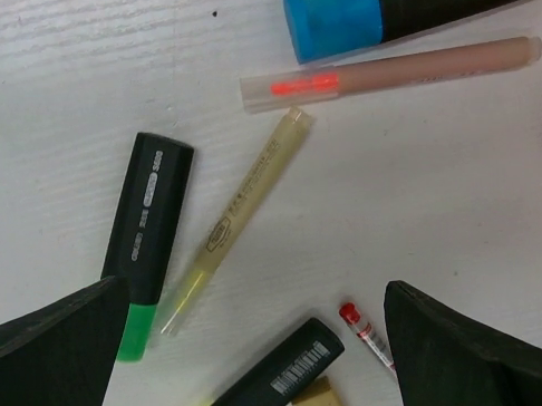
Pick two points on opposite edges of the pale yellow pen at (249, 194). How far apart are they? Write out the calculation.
Actual size ≈ 12.4 cm
Edges: (160, 331), (304, 112)
Apparent size = √((304 − 160)² + (331 − 112)²) = 262 px
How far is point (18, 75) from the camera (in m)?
0.17
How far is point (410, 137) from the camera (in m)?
0.18
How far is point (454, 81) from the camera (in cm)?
17.8
